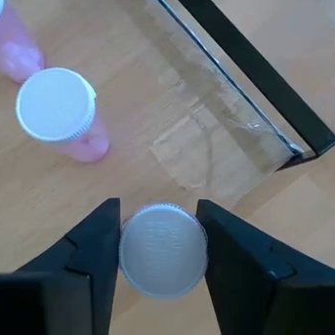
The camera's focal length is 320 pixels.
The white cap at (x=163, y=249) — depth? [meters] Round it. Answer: about 0.09m
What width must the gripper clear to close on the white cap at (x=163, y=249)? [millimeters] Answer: about 25mm
